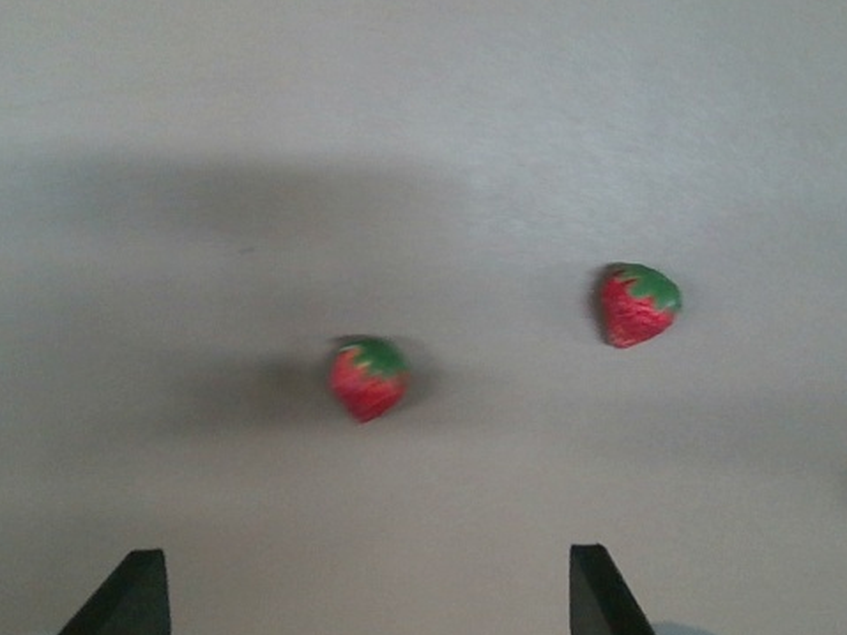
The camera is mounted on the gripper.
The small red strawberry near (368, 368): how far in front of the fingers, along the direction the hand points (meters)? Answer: approximately 0.123 metres
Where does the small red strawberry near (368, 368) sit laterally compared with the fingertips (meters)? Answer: left 0.007 metres
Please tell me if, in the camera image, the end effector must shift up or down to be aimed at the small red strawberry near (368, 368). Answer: up
